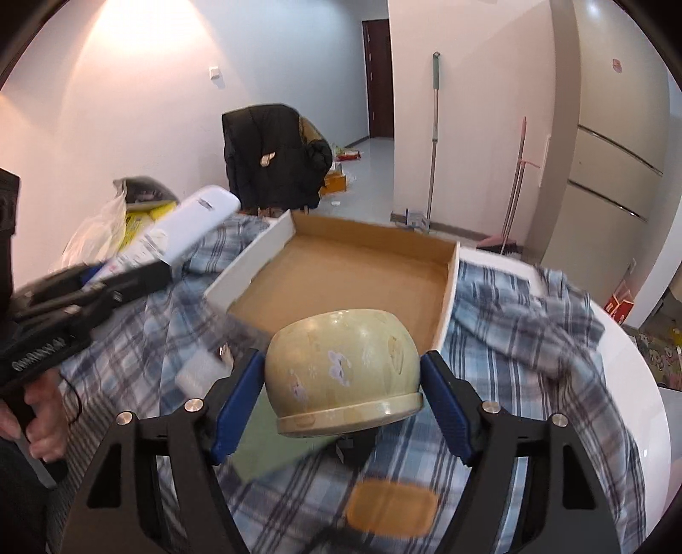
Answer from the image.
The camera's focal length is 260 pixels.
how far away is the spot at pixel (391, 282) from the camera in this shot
31cm.

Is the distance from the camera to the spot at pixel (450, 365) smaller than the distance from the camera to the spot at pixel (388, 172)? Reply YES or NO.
YES.

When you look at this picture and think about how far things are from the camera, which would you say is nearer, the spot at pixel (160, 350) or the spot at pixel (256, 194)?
The spot at pixel (160, 350).

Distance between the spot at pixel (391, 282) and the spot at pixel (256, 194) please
143cm.

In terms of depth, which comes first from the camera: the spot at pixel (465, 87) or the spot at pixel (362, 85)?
The spot at pixel (465, 87).

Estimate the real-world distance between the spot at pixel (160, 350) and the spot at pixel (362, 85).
444cm.

